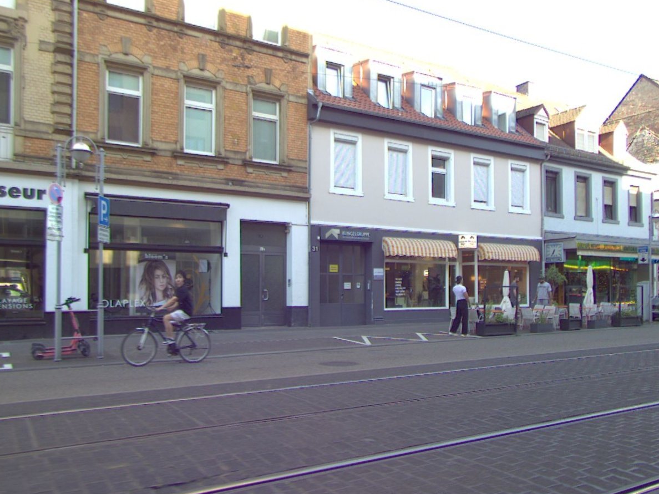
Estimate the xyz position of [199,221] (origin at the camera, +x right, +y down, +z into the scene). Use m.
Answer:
(-4.18, -0.79, 17.37)

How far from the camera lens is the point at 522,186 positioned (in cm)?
2518

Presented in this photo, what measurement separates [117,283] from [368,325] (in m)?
8.41

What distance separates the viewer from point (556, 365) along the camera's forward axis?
359 inches

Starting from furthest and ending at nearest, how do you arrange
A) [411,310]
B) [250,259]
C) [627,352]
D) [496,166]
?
[496,166]
[411,310]
[250,259]
[627,352]

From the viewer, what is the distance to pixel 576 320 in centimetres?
1975

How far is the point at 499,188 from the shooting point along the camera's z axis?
24.3 metres

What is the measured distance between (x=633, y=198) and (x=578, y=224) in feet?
17.5

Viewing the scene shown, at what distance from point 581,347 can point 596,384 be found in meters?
4.63

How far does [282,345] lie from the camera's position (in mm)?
13204

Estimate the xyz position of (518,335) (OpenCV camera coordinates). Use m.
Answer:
(5.35, 2.42, 15.69)

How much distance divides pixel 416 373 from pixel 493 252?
52.0 feet

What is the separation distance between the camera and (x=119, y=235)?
1774cm

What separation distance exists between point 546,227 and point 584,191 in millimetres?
3692

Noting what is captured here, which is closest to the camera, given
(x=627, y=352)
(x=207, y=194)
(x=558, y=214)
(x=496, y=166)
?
(x=627, y=352)

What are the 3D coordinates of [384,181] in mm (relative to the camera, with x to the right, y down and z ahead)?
(2026, -2340, 20793)

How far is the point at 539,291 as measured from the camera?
21111mm

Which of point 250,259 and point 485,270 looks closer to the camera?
point 250,259

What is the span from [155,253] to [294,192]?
4981mm

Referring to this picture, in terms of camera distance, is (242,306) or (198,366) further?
(242,306)

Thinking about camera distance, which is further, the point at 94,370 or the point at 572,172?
the point at 572,172

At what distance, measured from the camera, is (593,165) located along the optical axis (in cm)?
2820

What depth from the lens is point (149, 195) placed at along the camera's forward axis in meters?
15.7
